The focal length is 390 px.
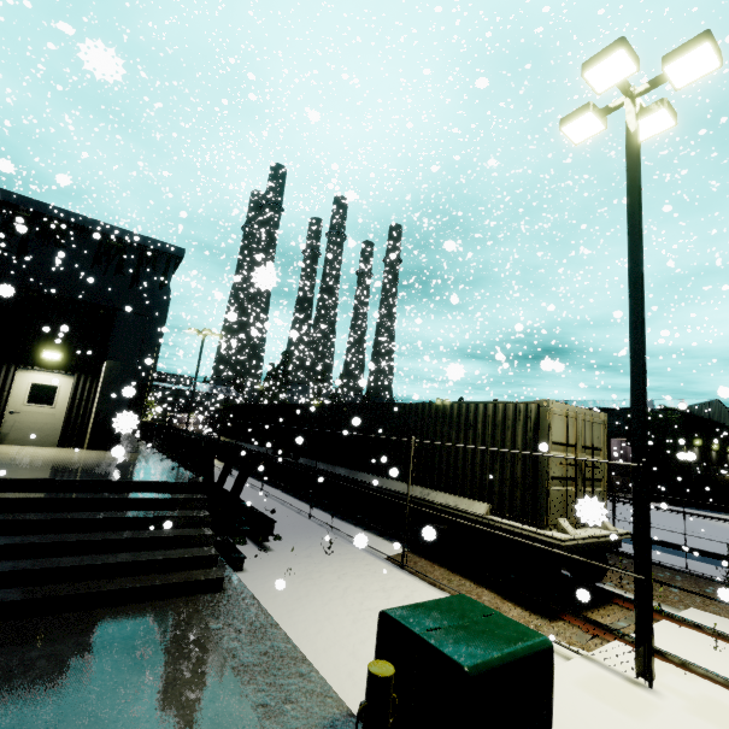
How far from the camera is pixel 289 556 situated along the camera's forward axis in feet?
31.2

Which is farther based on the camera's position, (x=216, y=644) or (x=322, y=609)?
(x=322, y=609)

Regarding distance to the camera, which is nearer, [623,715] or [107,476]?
[623,715]

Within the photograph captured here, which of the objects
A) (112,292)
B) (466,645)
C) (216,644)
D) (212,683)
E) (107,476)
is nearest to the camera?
(466,645)

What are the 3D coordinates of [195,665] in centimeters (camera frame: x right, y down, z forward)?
(-209, 374, 478)

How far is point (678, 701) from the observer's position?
16.6 feet

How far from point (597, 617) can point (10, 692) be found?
9.25m

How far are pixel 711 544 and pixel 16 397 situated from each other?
27.2 metres

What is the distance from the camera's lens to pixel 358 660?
5423 millimetres

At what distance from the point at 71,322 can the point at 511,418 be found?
47.6 feet

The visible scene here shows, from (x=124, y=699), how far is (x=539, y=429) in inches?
309

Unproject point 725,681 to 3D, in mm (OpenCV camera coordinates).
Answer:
(5125, 4500, 5485)

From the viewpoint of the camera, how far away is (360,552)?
10430mm

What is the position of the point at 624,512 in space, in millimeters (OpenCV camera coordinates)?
(17504, 10006, 25976)

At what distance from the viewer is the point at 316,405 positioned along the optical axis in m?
17.0

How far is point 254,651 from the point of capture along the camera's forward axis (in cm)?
524

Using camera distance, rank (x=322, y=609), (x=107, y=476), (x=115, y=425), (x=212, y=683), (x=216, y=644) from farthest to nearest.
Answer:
(x=107, y=476), (x=322, y=609), (x=216, y=644), (x=212, y=683), (x=115, y=425)

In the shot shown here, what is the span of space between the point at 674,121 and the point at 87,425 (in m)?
18.1

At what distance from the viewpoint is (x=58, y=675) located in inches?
171

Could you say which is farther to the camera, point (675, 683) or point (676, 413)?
point (676, 413)

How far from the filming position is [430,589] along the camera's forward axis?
8.33 meters

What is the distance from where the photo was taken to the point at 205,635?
547 centimetres

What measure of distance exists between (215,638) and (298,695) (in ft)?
5.40
